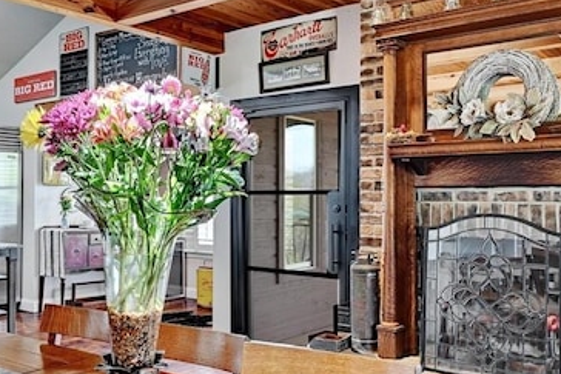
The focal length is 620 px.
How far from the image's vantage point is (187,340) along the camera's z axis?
176 centimetres

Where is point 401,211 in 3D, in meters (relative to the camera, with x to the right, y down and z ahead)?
(0.61, 0.12, 3.07)

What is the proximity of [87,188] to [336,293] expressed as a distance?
9.80ft

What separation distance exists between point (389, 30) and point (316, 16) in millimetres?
871

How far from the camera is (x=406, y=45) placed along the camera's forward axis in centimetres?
310

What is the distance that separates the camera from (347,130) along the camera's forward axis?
12.3ft

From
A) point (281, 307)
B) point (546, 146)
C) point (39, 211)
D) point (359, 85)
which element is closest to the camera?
point (546, 146)

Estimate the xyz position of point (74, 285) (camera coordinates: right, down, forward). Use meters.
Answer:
(-2.29, 1.10, 6.97)

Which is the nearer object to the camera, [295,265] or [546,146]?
[546,146]

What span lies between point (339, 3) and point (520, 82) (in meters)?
1.35

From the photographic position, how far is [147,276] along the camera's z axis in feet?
3.85

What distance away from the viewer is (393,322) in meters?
3.04

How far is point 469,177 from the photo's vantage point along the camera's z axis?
2.88m

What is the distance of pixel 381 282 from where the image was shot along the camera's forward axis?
3149 mm

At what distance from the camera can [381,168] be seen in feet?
10.9

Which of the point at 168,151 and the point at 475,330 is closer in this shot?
the point at 168,151

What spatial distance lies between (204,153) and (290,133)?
3.10 meters

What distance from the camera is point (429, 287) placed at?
2.87 m

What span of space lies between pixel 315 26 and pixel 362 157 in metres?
0.99

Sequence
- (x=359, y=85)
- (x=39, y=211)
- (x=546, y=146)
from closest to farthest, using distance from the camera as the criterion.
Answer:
(x=546, y=146) → (x=359, y=85) → (x=39, y=211)

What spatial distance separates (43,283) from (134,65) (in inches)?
106

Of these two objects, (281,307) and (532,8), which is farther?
(281,307)

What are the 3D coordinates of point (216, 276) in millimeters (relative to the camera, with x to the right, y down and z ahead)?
(-454, 638, 4431)
